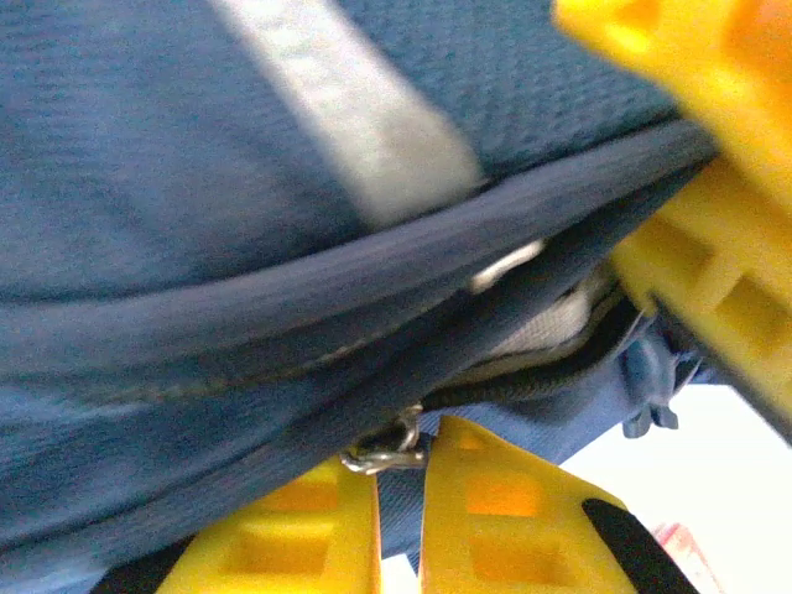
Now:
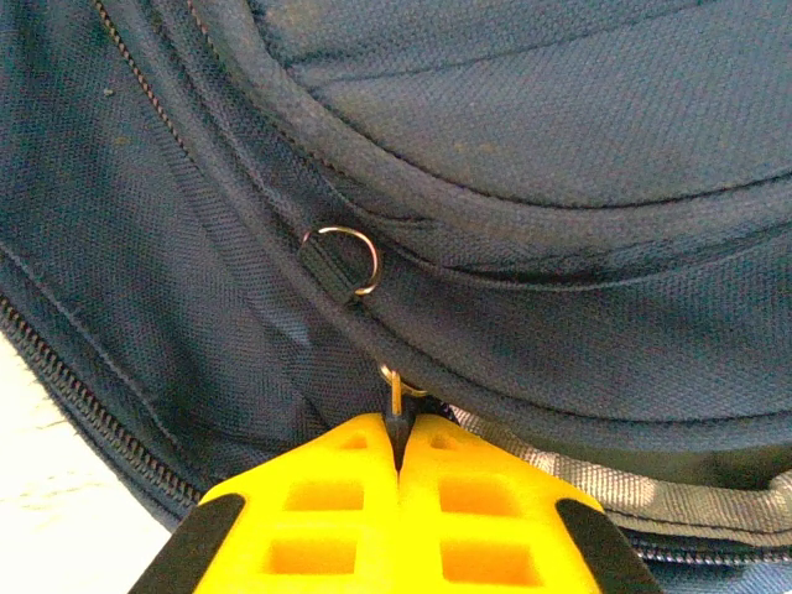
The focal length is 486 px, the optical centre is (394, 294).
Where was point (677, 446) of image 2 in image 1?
moved
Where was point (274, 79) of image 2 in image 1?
out of view
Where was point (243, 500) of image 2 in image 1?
on the gripper
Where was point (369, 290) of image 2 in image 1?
out of view
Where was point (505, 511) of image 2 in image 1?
on the gripper
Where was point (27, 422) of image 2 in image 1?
out of view
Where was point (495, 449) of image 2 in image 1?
on the gripper
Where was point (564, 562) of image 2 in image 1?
on the gripper
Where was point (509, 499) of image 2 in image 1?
on the gripper
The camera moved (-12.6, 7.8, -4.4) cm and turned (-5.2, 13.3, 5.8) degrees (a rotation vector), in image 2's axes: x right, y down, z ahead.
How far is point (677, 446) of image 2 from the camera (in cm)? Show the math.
Match in image 1: it moved, so can't triangulate
Depth ~ 7.6 cm
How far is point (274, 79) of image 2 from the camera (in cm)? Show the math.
Match in image 1: out of view, so can't triangulate
Depth ~ 7.6 cm
